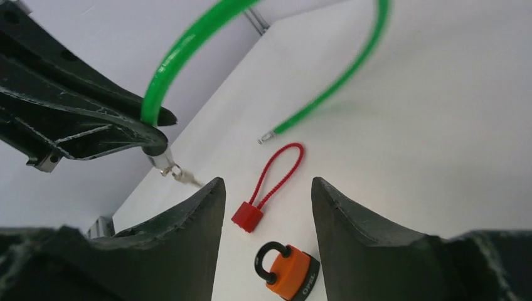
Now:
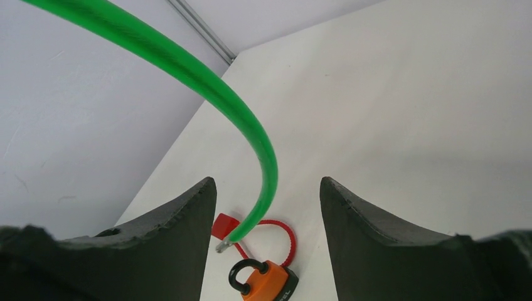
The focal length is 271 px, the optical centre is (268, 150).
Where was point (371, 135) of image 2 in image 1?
[419, 124]
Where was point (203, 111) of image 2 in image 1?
[231, 81]
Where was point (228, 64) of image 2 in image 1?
[259, 34]
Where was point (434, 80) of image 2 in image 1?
[505, 68]
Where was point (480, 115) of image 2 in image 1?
out of view
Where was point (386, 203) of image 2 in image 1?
[433, 202]
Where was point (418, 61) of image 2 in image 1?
[485, 44]
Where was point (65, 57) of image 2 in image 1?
[96, 13]
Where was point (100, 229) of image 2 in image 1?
[121, 189]
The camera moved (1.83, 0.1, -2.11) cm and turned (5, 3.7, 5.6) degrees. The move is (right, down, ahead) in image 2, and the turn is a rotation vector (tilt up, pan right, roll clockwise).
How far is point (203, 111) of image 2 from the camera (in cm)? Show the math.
Match in image 1: (231, 81)
Lens distortion: small
Corrected for the turn = (231, 81) rotated by (-5, -3.7, -5.6) degrees = (208, 110)
Disparity in x = 208 - 203 = 5 px, too small to triangulate
Depth by eye ~ 74.0 cm
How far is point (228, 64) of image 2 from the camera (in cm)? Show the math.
Match in image 1: (259, 34)
Lens distortion: small
Corrected for the turn = (259, 34) rotated by (-5, -3.7, -5.6) degrees = (232, 63)
Disparity in x = 232 - 228 = 4 px, too small to triangulate
Depth by eye ~ 91.1 cm
